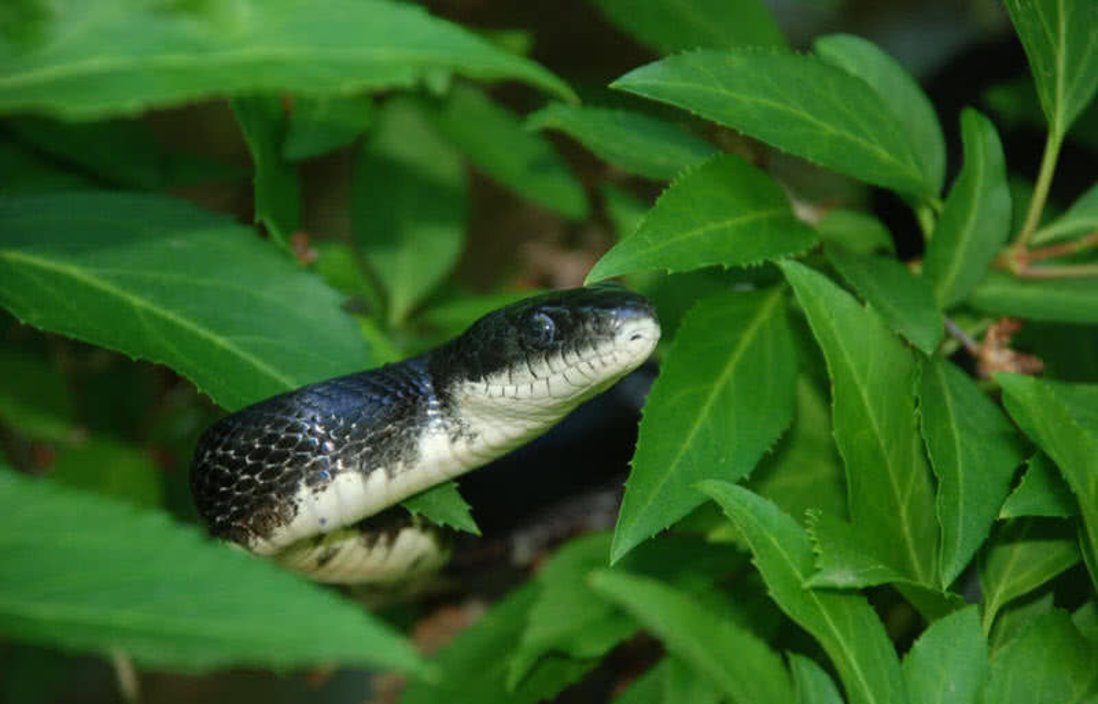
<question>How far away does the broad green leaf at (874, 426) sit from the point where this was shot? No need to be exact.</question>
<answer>about 24 cm</answer>
